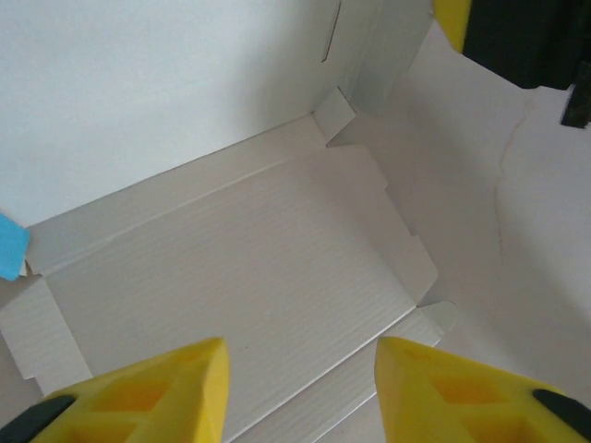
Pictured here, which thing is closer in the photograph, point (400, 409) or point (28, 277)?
point (400, 409)

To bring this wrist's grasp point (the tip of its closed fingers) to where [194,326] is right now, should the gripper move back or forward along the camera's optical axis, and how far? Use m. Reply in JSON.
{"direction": "forward", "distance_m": 0.115}

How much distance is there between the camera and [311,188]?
0.249 m

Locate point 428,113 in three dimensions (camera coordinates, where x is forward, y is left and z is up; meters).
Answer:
(0.295, -0.107, 0.087)

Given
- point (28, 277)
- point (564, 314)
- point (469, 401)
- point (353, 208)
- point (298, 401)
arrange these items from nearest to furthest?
point (469, 401) < point (28, 277) < point (298, 401) < point (353, 208) < point (564, 314)

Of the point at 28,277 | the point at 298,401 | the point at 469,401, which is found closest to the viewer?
the point at 469,401

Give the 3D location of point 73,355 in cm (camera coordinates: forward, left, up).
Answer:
(18.8, 11.7, -7.1)

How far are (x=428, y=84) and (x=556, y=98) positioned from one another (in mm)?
145

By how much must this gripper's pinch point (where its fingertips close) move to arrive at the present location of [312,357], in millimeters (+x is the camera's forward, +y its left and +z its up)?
(129, -9, -49)

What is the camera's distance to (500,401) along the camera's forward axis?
6.2 cm

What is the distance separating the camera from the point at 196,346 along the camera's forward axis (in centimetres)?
8.5

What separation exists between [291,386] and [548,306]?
0.215 metres

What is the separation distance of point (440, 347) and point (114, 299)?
210 mm

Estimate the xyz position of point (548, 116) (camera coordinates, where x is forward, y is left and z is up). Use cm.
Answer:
(33.5, -23.5, 9.7)

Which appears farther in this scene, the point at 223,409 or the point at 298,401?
the point at 298,401

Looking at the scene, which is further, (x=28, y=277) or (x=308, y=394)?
(x=308, y=394)

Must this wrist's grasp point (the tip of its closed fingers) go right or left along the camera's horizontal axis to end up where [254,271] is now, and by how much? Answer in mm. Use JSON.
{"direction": "left", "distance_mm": 27}

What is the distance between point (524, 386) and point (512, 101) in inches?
13.17

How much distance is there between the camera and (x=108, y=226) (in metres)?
0.207

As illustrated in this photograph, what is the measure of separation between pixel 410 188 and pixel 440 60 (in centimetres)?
12.7

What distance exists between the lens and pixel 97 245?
0.203 m

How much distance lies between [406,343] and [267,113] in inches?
7.25

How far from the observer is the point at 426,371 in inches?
2.79

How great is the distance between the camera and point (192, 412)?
0.066 m

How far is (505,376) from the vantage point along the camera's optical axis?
6.9cm

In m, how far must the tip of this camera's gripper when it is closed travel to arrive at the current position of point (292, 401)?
0.140

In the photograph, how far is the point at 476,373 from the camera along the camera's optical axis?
0.231 ft
